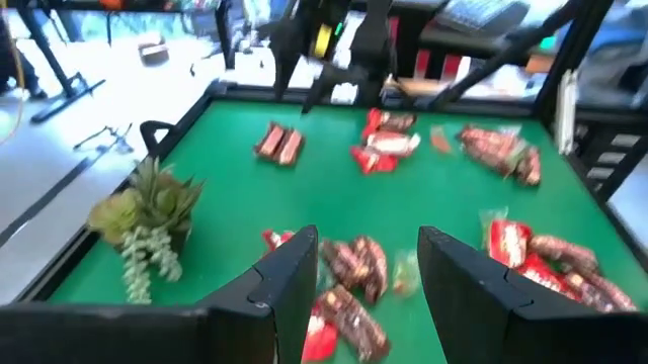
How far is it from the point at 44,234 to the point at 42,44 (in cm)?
156.1

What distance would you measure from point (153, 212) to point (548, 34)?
69.4 centimetres

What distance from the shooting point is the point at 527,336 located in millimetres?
52

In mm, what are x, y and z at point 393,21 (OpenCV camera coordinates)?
(193, -476, 949)

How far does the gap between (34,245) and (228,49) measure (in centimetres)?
148.2

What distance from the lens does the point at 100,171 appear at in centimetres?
191.4

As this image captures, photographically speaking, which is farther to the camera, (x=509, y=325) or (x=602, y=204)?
(x=602, y=204)

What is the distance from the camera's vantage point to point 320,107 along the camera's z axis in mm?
722

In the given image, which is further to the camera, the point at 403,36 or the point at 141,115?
the point at 141,115

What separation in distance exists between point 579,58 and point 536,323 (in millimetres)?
735

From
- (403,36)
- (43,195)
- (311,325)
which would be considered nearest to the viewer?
(311,325)

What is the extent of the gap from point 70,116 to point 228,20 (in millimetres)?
1442

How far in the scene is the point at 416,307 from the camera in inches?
14.67

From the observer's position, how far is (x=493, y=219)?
43.1cm

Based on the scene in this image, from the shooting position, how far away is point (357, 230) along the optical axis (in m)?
0.46

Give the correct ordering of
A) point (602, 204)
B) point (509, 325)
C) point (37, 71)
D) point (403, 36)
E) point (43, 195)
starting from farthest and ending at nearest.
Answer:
point (37, 71) → point (43, 195) → point (403, 36) → point (602, 204) → point (509, 325)

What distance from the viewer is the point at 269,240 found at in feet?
1.36

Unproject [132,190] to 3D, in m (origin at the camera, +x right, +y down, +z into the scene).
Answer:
(-0.235, 0.007, 0.393)

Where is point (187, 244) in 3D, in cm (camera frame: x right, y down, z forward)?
(-18.7, 7.9, 44.0)

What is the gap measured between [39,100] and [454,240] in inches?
135.17

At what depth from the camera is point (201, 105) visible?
0.71m

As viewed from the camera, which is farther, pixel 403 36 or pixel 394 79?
pixel 403 36

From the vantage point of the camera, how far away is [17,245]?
1.50 metres
